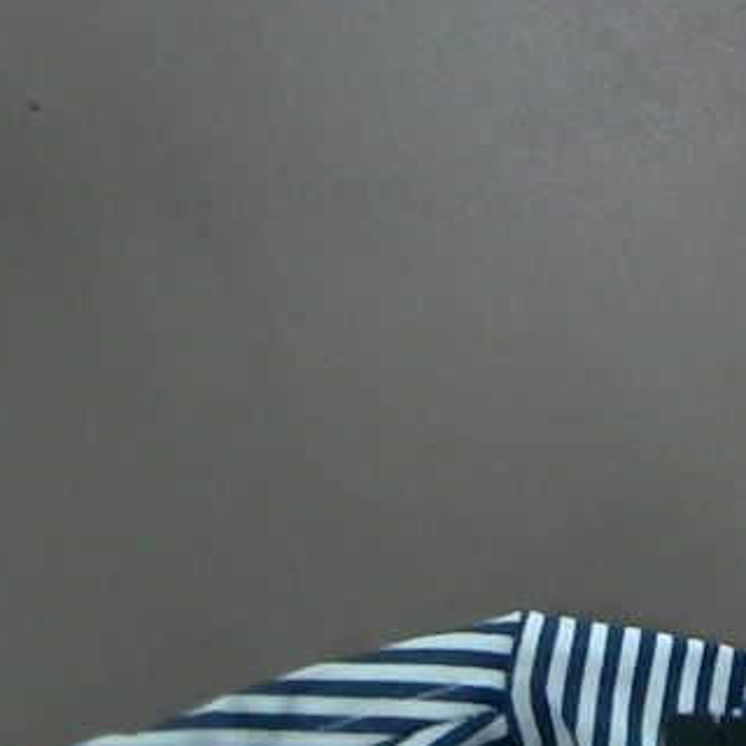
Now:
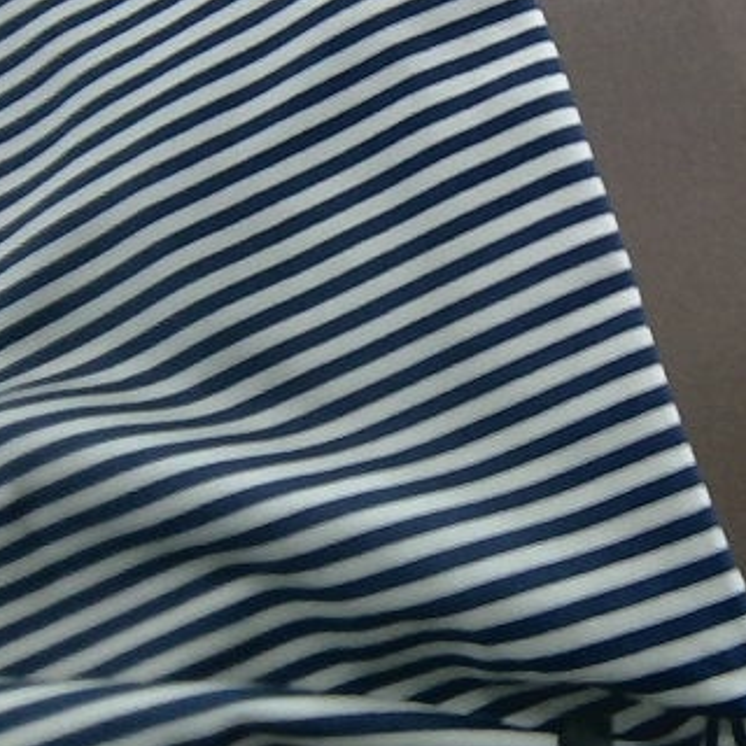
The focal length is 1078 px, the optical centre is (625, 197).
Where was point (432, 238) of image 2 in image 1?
out of view
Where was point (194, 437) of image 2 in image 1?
out of view
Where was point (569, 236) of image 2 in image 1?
out of view
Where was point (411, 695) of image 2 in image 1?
out of view
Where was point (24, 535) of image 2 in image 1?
out of view
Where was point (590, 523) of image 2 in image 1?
out of view
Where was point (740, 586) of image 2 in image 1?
out of view
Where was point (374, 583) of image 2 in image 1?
out of view
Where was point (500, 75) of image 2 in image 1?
out of view
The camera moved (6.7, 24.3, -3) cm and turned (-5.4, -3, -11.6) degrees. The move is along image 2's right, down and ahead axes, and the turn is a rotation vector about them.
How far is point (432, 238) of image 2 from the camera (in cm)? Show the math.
Same point in image 1: out of view, so can't triangulate
Estimated depth ~ 18.8 cm
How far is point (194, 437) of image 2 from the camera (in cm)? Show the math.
Same point in image 1: out of view, so can't triangulate
Estimated depth ~ 18.0 cm
